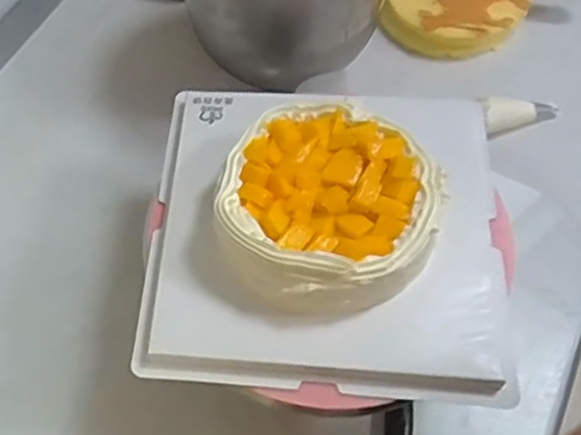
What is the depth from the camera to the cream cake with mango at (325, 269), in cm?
54.9
